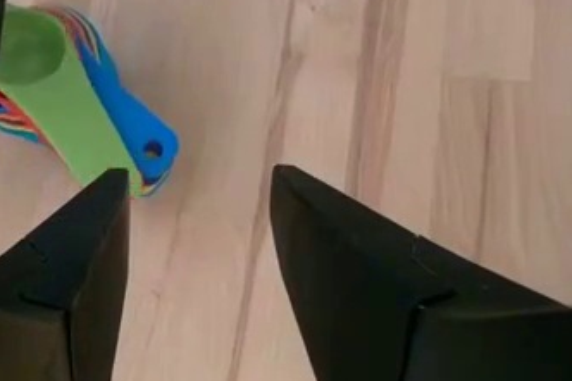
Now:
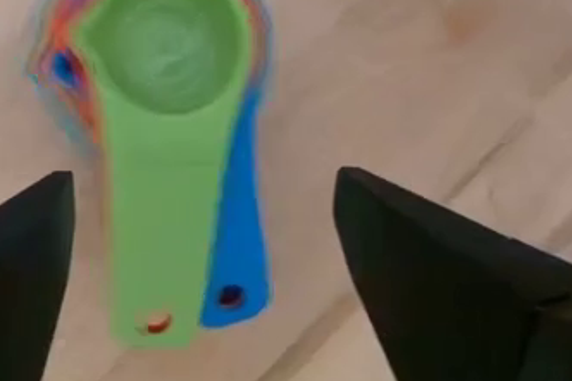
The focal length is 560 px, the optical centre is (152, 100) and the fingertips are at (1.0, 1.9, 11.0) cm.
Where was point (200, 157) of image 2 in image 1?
[73, 87]
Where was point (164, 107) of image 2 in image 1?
[39, 77]
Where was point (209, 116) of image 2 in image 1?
[67, 69]
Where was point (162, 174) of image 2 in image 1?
[60, 108]
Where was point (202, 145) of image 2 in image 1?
[70, 81]
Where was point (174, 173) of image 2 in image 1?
[66, 103]
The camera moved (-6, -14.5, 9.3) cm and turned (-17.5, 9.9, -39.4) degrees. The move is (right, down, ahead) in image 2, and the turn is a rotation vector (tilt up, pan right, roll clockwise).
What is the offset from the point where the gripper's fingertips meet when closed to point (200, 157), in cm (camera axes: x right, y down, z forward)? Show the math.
Same point in image 1: (73, 87)
Lens distortion: small
Corrected for the turn = (73, 87) rotated by (17.5, -9.9, 39.4) degrees = (60, -170)
Parallax in y = -170 − 157 = -327 px
Pixels from centre = -170 − 100 = -270 px
Depth = (focal length × move down − pixels from centre × move ahead) / parallax = (560 × (-14.5) − (-270) × 9.3) / (-327) = (-8120 − (-2511)) / (-327) = -5609 / (-327) = 17.2 cm
Right of the camera = (x − centre x) × depth / focal length = (200 − 152) × 17.2 / 560 = 1.5 cm
Down from the camera = (y − centre y) × depth / focal length = (157 − 100) × 17.2 / 560 = 1.8 cm
Offset = (right, down, depth) − fingertips = (1.5, 1.8, 17.2) − (1.0, 1.9, 11.0) = (0.5, -0.1, 6.2) cm
Between the fingers? no
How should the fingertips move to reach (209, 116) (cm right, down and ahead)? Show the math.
Same point in image 1: (67, 69)
Lens distortion: small
Corrected for the turn = (67, 69) rotated by (17.5, -9.9, 39.4) degrees = (67, -191)
Parallax in y = -191 − 116 = -307 px
Pixels from centre = -191 − 100 = -291 px
Depth = (focal length × move down − pixels from centre × move ahead) / parallax = (560 × (-14.5) − (-291) × 9.3) / (-307) = (-8120 − (-2706.3)) / (-307) = -5413.7 / (-307) = 17.6 cm
Right of the camera = (x − centre x) × depth / focal length = (209 − 152) × 17.6 / 560 = 1.8 cm
Down from the camera = (y − centre y) × depth / focal length = (116 − 100) × 17.6 / 560 = 0.5 cm
Offset = (right, down, depth) − fingertips = (1.8, 0.5, 17.6) − (1.0, 1.9, 11.0) = (0.8, -1.4, 6.6) cm
Between the fingers? no
